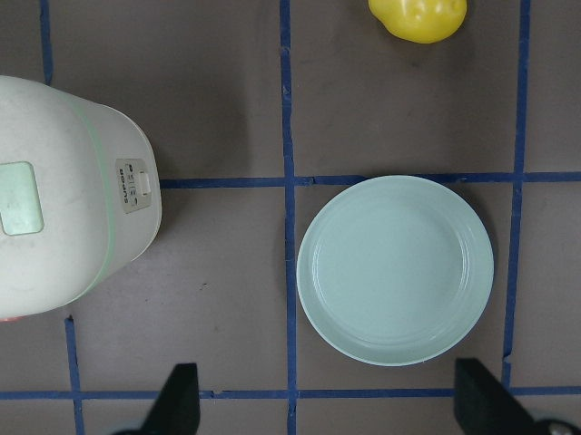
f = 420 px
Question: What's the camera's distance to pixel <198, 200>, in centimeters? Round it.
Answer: 45

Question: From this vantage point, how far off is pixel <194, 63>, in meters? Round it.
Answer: 0.43

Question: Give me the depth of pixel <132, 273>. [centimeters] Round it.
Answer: 46

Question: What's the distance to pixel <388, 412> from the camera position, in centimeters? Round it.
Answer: 48

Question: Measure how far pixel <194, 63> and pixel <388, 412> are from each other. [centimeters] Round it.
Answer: 44

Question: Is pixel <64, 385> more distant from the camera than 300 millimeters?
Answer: yes

